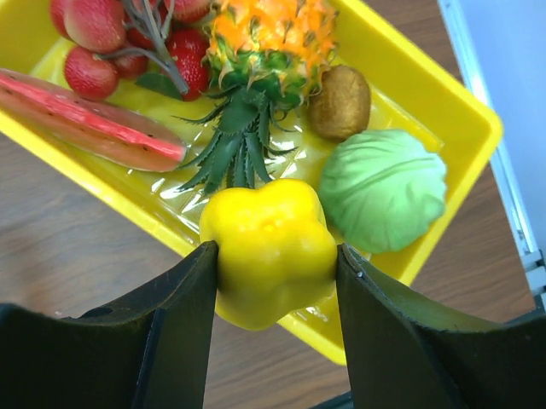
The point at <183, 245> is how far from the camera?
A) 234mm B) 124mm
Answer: A
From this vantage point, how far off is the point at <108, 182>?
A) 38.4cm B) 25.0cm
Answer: B
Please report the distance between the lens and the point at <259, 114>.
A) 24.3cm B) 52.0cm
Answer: A
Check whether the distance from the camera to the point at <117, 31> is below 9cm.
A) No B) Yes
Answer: A
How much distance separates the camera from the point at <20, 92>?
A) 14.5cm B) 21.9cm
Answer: B
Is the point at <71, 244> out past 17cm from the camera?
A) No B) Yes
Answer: B
